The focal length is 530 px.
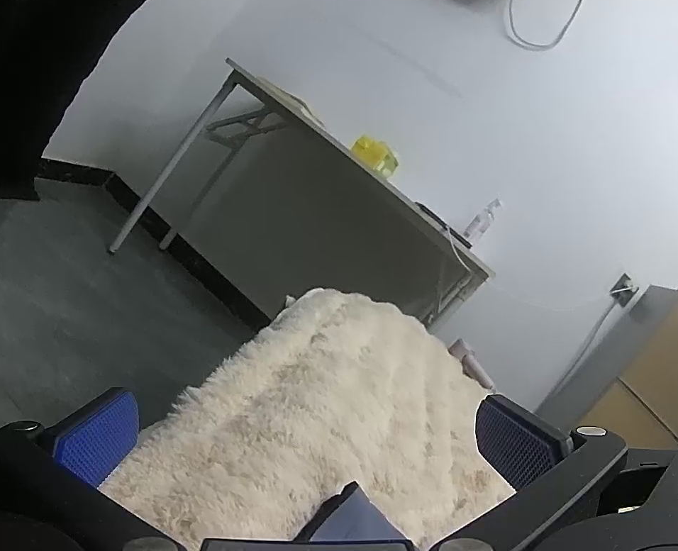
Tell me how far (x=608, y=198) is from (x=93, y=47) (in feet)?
5.74

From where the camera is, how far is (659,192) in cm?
168.9

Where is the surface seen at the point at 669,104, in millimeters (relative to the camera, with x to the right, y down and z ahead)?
(1252, -636, 1656)

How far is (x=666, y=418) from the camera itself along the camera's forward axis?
135.7cm

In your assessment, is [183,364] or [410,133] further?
[410,133]

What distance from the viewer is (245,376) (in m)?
0.47

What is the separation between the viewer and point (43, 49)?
3.786ft

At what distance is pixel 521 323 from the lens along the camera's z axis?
1805 millimetres

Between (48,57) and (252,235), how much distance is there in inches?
38.49

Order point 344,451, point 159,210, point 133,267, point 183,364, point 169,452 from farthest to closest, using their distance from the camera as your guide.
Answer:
1. point 159,210
2. point 133,267
3. point 183,364
4. point 344,451
5. point 169,452

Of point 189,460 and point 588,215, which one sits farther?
point 588,215

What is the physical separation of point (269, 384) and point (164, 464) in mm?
175

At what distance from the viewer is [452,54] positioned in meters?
1.79

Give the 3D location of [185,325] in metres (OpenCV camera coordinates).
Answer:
(-0.483, 0.157, 1.634)

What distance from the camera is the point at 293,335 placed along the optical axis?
24.55 inches

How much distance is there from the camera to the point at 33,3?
102.0 cm

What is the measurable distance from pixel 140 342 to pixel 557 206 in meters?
1.43

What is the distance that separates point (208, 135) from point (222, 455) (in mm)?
1495

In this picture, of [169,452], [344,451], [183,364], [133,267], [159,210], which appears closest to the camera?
[169,452]

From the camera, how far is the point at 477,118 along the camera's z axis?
1792 mm

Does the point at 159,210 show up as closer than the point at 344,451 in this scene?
No

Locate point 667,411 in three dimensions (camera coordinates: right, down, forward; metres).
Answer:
(0.996, 0.407, 1.356)

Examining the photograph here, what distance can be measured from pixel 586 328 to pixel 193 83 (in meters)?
1.75
